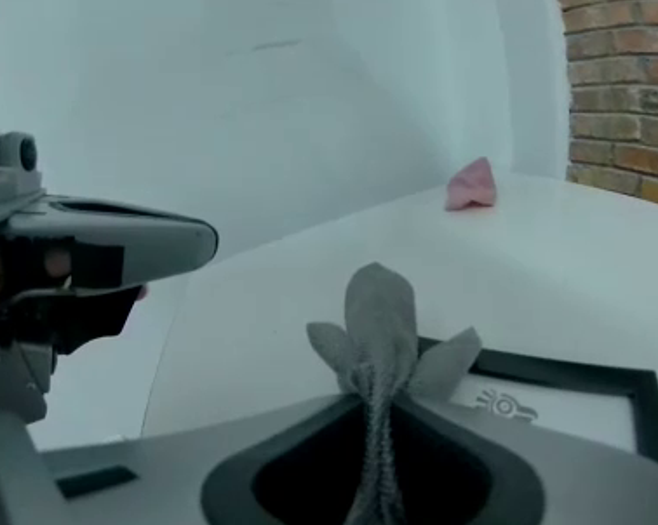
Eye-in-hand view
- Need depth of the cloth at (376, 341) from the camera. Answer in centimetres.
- 12.0 centimeters
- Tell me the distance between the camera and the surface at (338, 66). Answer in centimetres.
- 42.1 centimeters
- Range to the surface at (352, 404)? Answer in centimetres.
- 9.5 centimeters
